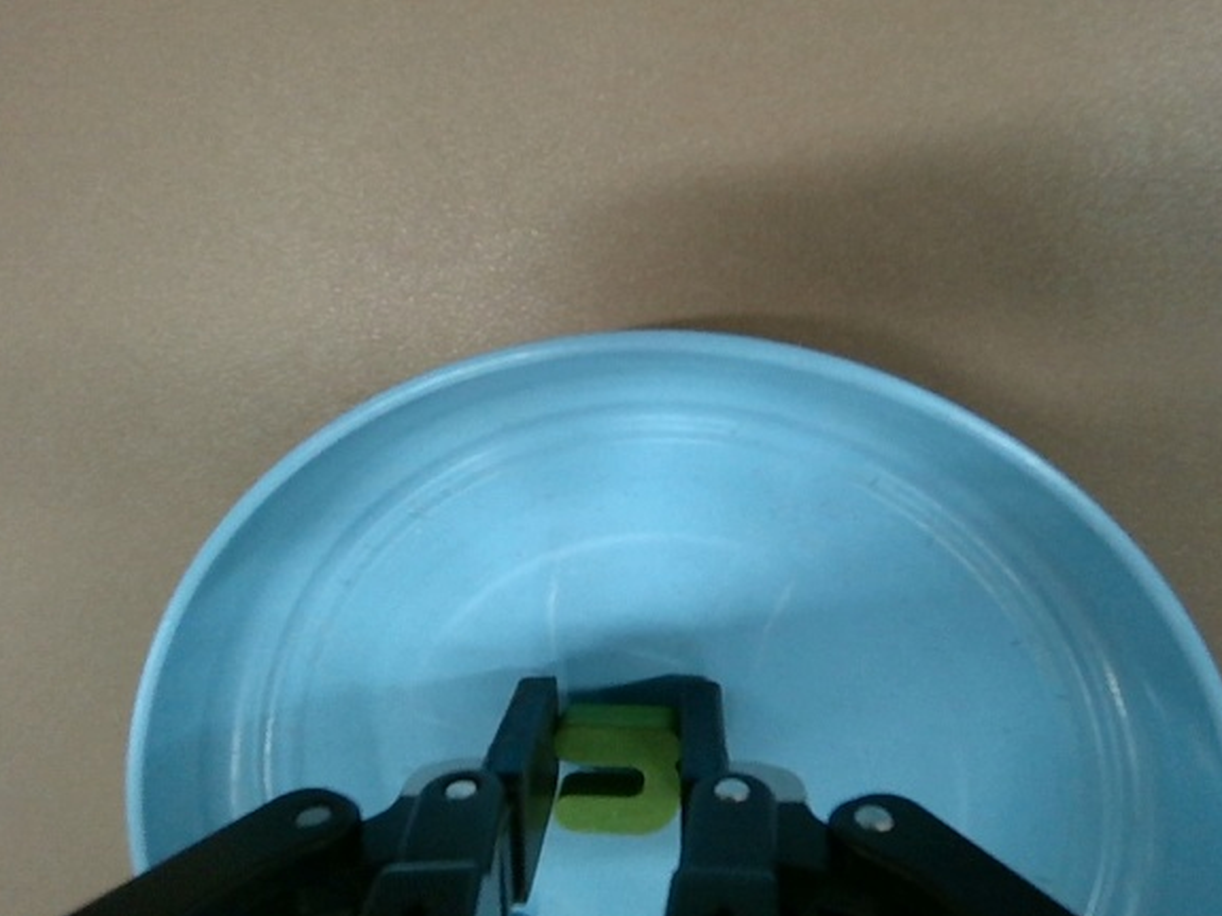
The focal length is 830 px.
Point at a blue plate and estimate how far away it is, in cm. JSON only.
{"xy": [923, 619], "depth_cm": 15.3}
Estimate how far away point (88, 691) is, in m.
0.182
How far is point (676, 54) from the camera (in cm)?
14.3
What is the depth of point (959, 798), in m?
0.160
